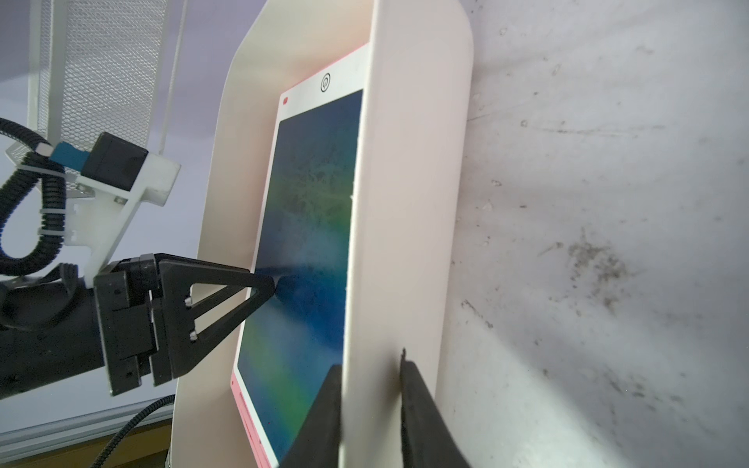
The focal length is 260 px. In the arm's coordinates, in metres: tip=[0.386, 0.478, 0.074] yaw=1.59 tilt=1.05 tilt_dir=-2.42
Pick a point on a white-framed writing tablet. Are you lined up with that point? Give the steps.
White-framed writing tablet: pixel (312, 203)
Where the gripper would land, going straight down: (454, 359)
Gap right in the picture ≈ -0.074 m
Gap up in the picture ≈ 0.086 m
Picture right, in the arm's axes = (cos(yaw), sin(yaw)) = (cos(1.59), sin(1.59)) = (-0.019, 1.000)
Picture up, in the arm's axes = (-sin(yaw), cos(yaw)) = (-1.000, -0.019)
Move = gap right * picture right + gap up * picture up = -0.074 * (-0.019, 1.000) + 0.086 * (-1.000, -0.019) = (-0.085, -0.076) m
New position = tip + move = (0.386, 0.478) + (-0.085, -0.076) = (0.301, 0.402) m
Distance to move = sqrt((-0.085)^2 + (-0.076)^2) = 0.114 m
Lined up (within 0.02 m)? 0.114 >= 0.02, so no
